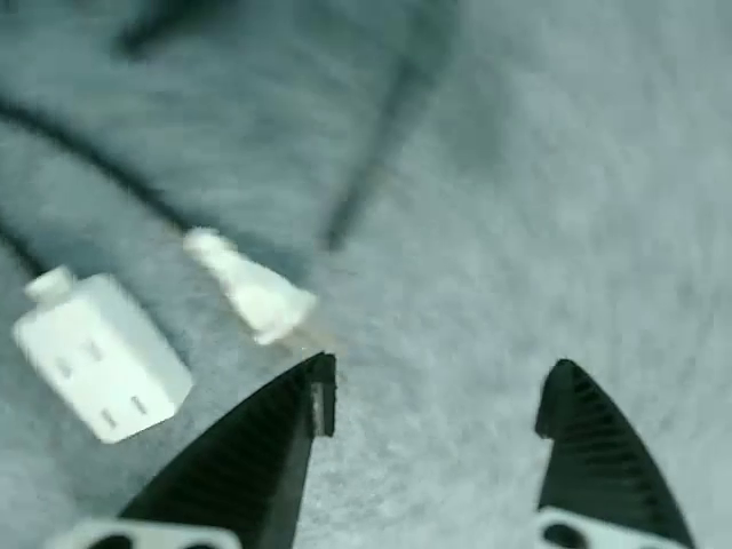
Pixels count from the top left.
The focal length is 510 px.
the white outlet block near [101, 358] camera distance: 16.2 cm.
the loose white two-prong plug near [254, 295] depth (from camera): 16.0 cm.
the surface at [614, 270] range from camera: 16.7 cm.
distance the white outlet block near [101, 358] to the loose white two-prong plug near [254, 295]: 5.2 cm.
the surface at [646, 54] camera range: 14.3 cm.
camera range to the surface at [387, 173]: 15.3 cm.
